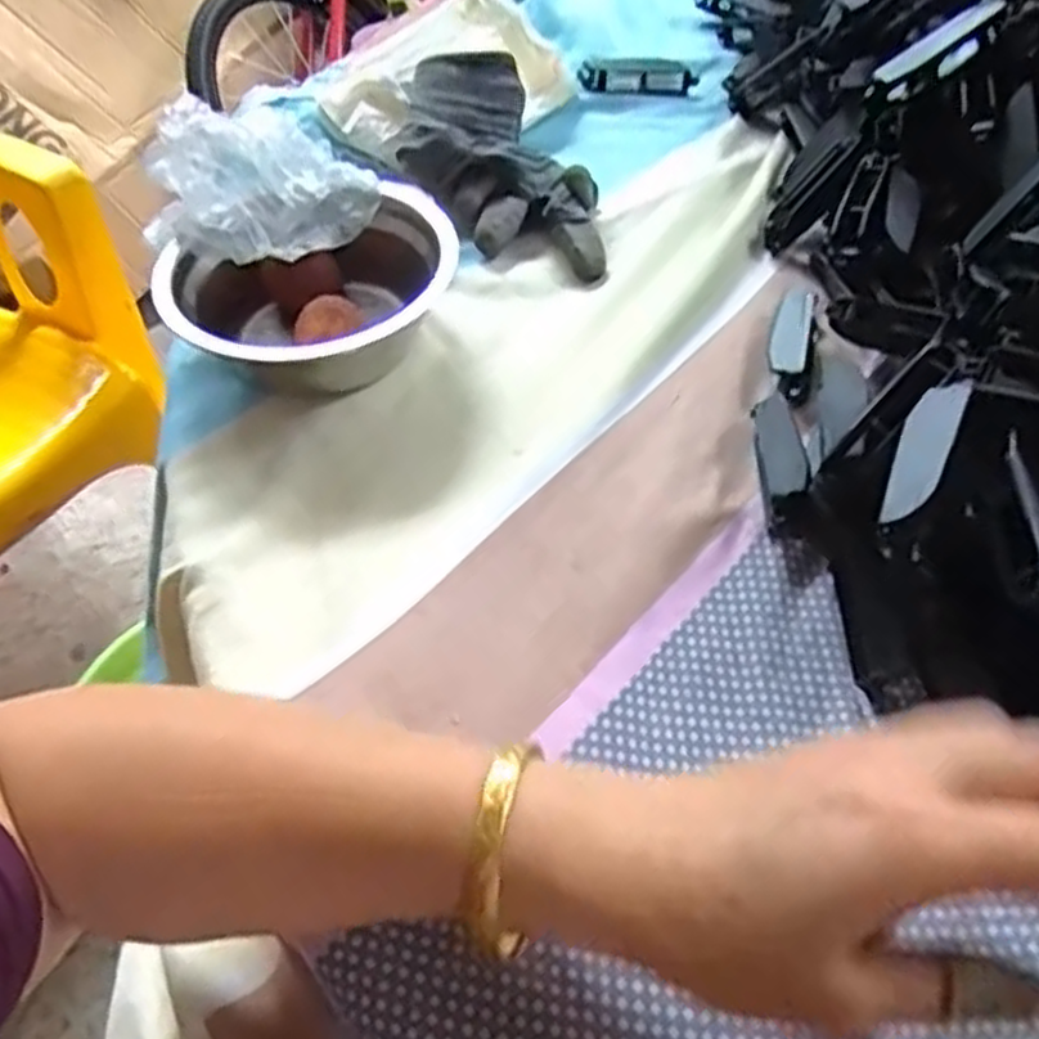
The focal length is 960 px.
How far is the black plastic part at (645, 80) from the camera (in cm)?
62.4
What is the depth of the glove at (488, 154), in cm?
52.5
